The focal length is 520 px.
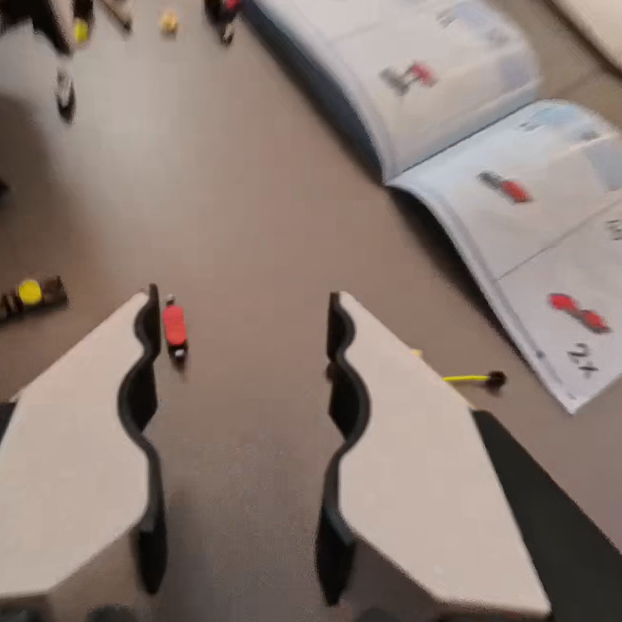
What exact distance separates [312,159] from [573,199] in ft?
0.387

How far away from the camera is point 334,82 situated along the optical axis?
24.9 centimetres

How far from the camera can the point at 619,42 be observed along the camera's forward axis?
31.7cm

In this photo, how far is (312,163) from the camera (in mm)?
247

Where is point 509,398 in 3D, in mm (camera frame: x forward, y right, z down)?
(227, 79, 38)

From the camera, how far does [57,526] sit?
6.5 centimetres

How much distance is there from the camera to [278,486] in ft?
0.625

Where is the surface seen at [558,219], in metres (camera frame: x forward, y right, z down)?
(0.250, 0.106, -0.038)

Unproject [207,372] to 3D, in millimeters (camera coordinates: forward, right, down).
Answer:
(200, -43, 25)

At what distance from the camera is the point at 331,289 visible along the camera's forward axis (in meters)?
0.226

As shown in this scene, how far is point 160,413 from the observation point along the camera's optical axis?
0.190 metres

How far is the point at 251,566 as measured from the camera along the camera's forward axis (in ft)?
0.584

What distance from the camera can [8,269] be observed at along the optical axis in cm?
19.5
